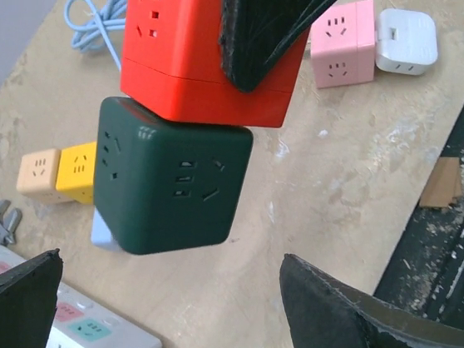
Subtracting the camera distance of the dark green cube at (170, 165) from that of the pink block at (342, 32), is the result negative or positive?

Positive.

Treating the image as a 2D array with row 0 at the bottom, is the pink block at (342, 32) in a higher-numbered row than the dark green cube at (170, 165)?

Yes.

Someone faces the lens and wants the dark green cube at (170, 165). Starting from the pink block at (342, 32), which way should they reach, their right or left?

Right.

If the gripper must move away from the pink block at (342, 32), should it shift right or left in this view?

Left.

